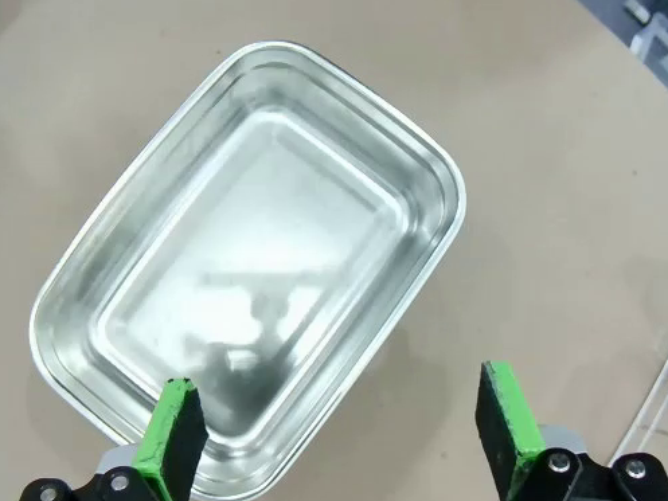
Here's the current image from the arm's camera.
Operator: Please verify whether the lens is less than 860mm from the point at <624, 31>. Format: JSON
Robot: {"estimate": false}
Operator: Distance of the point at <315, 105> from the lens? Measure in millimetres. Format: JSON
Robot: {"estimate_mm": 247}
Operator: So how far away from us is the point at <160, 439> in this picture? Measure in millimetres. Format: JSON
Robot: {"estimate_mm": 105}
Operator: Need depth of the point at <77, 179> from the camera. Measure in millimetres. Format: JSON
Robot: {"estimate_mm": 240}
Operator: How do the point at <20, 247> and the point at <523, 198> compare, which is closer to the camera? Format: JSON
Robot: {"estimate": "point at <20, 247>"}
